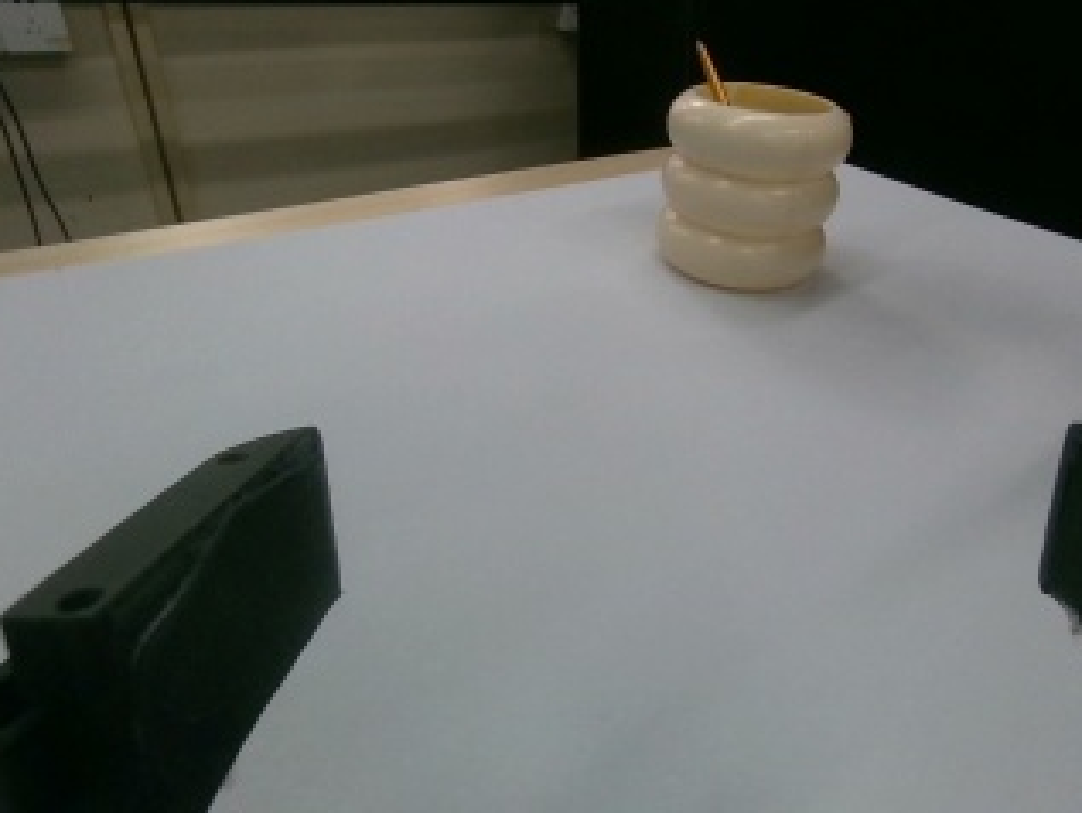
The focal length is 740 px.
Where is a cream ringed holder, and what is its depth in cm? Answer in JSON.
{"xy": [752, 186], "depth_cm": 39.6}
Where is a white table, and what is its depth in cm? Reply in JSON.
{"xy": [575, 418], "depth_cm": 31.3}
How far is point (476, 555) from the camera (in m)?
0.24
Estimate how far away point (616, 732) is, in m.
0.20
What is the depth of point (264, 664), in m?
0.07
